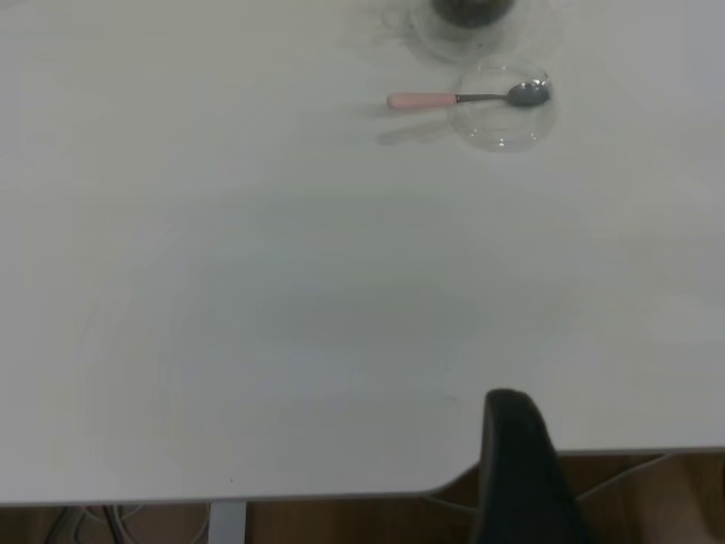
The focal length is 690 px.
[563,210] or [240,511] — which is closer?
[563,210]

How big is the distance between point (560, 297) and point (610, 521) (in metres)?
0.701

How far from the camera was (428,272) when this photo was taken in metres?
0.501

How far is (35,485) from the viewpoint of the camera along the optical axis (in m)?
0.437

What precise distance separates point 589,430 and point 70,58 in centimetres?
50.3

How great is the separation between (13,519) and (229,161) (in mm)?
843

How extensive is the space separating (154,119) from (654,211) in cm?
39.4

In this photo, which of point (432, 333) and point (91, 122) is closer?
point (432, 333)

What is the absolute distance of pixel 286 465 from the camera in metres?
0.442

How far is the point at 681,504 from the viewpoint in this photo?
1.065 meters

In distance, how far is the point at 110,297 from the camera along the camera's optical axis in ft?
1.616

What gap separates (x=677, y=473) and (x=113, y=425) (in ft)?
3.031

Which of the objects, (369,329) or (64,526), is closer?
(369,329)

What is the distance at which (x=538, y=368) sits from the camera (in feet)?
1.538

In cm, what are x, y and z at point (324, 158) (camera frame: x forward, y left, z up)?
(54.6, 3.6, 9.6)

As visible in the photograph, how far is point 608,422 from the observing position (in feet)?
1.488

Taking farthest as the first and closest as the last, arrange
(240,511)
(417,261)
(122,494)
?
(240,511) > (417,261) > (122,494)

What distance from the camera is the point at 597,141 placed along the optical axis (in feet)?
1.800

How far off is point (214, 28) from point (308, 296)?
0.880 ft

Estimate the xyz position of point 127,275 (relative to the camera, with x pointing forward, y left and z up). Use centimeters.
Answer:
(50.0, 17.4, 0.3)

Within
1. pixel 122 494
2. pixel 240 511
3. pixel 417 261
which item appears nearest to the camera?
pixel 122 494

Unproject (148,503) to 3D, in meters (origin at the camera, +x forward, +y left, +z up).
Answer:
(0.436, 0.138, -0.140)

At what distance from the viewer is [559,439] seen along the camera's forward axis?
450 millimetres
